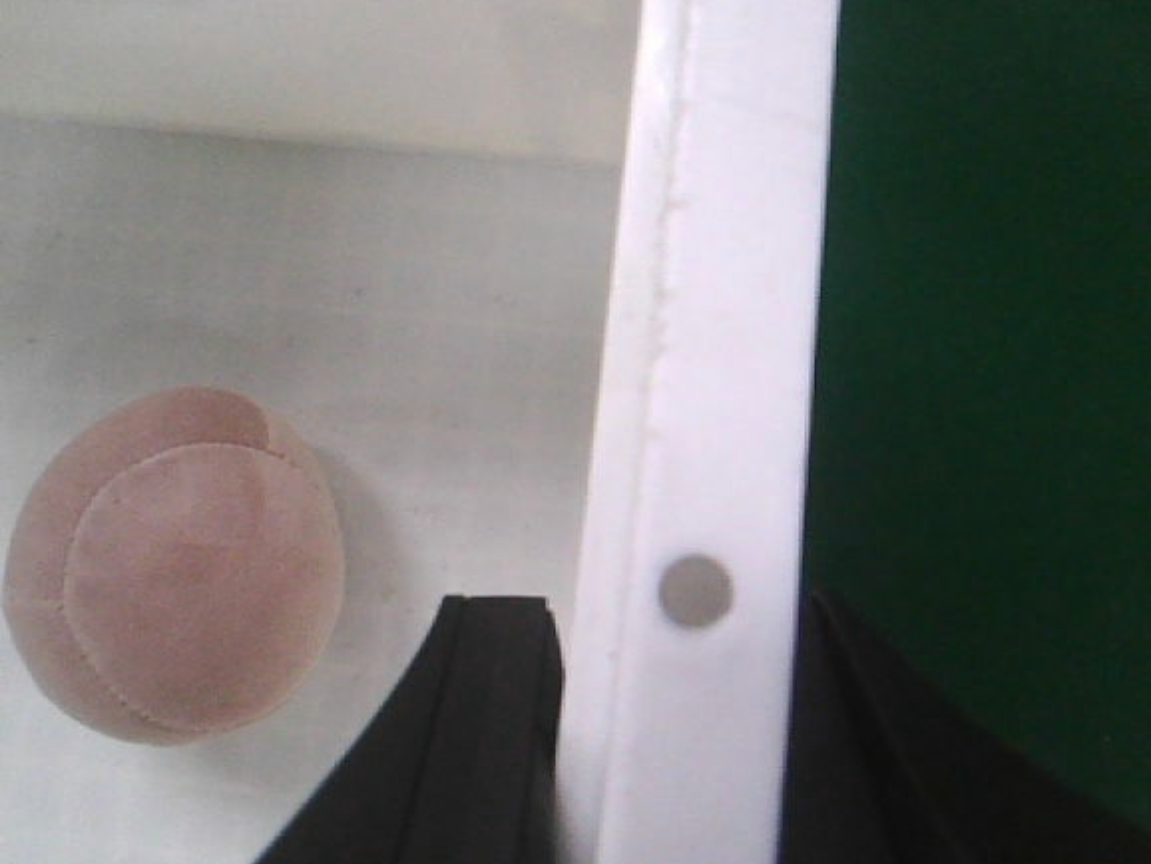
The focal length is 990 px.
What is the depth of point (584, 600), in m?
0.09
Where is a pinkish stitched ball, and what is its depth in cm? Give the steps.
Location: (174, 576)
Endpoints: (108, 417), (240, 725)
Size in the image = √((240 - 108)² + (725 - 417)²) = 335 px
Actual size ≈ 8.0 cm
Distance = focal length · actual size / size in the image = 990 · 8.0 / 335 = 23.6 cm
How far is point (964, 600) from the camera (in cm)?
35.8
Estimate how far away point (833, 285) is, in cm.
38.2
